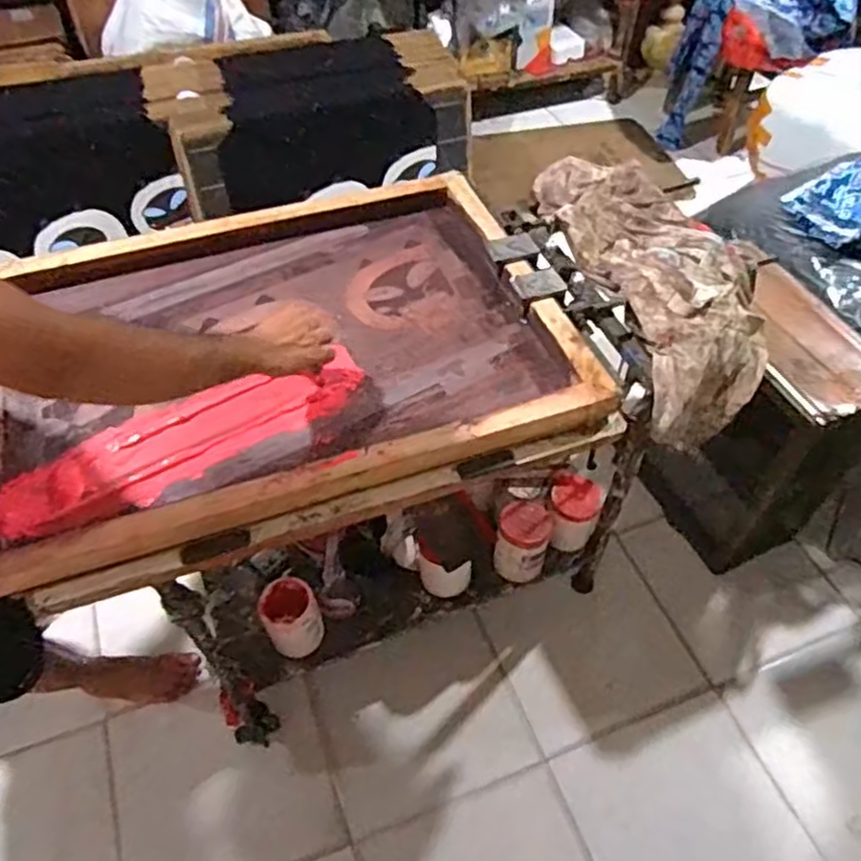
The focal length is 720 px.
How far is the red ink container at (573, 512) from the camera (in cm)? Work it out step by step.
Opposite edges: (571, 471), (571, 553)
Actual size: about 16.7 cm
Size in the image = 553 - 471 = 82 px
Depth = focal length * actual size / size in the image = 720 * 16.7 / 82 = 146.6 cm
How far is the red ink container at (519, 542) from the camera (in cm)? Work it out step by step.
Opposite edges: (528, 500), (518, 584)
Actual size: about 16.7 cm
Size in the image = sqrt((528 - 518)^2 + (584 - 500)^2) = 85 px
Depth = focal length * actual size / size in the image = 720 * 16.7 / 85 = 141.5 cm
